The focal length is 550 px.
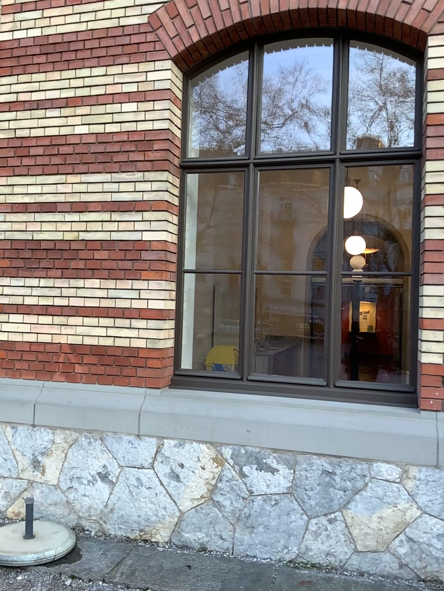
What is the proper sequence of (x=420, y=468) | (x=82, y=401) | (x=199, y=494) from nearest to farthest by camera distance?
(x=420, y=468), (x=199, y=494), (x=82, y=401)

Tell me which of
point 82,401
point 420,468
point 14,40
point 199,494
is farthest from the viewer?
point 14,40

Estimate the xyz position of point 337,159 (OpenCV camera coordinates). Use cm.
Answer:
(80, -94, 383)

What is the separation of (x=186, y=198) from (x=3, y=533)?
107 inches

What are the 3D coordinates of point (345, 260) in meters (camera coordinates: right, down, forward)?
(0.85, -0.24, 3.84)

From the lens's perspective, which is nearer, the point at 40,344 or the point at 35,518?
the point at 35,518

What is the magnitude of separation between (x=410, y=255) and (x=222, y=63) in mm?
1995

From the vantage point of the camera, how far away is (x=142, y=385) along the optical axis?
12.8 ft

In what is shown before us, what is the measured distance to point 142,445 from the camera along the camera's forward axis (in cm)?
378

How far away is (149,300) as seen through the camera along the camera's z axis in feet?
12.8

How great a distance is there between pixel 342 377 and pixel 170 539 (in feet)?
5.18

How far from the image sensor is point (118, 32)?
403 centimetres

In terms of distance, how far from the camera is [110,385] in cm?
396

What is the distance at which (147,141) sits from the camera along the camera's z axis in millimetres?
3951

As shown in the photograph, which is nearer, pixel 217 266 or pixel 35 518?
pixel 35 518

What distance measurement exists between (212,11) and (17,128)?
1.72m

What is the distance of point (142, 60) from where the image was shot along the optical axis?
398 centimetres

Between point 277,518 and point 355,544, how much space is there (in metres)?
0.49

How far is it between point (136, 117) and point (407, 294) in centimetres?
226

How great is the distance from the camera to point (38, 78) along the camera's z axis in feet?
13.8

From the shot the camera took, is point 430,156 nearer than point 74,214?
Yes

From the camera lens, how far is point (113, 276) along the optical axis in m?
4.00

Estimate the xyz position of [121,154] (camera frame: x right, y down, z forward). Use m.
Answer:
(-0.73, -1.03, 4.00)
